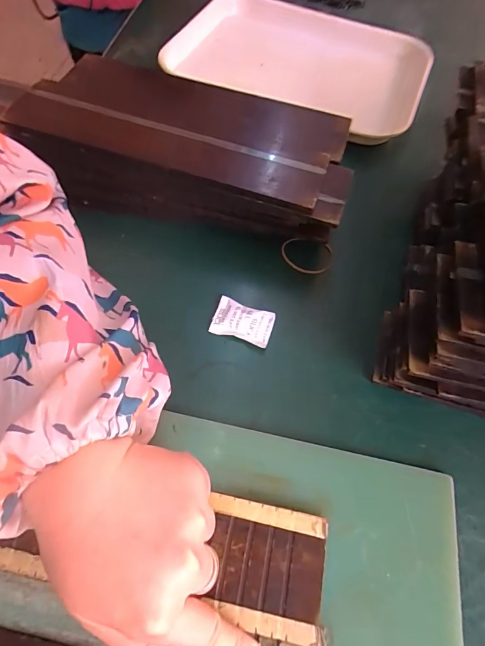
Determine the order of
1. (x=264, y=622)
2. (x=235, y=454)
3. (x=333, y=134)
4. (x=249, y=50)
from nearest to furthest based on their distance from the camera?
(x=264, y=622) → (x=235, y=454) → (x=333, y=134) → (x=249, y=50)

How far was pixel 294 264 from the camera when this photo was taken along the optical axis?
1.071ft

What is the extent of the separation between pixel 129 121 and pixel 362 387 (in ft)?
0.950

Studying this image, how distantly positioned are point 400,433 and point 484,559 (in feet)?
0.280

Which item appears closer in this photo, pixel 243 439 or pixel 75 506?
pixel 75 506

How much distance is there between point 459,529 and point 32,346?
279 mm

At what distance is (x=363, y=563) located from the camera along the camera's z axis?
21.9cm

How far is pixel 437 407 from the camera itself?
275 mm

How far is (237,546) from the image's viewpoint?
8.53 inches

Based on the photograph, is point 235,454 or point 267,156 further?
point 267,156

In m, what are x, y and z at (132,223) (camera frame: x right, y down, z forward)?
(-0.101, -0.091, 0.334)

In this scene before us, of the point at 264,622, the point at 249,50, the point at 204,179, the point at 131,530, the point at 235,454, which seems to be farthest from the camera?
the point at 249,50

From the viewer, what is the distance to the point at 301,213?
0.920 ft

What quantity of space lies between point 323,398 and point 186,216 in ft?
0.630

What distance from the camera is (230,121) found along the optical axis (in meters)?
0.367

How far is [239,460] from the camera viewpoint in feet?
0.801

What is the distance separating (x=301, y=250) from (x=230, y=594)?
10.32 inches

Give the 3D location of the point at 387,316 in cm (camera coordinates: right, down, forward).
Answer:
(12.0, -0.6, 30.3)

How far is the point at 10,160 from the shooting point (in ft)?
0.731

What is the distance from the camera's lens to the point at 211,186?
283 millimetres

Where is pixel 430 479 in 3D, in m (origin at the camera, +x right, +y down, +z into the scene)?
(0.125, 0.105, 0.243)

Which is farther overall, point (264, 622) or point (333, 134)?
point (333, 134)

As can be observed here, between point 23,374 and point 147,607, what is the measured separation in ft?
0.392
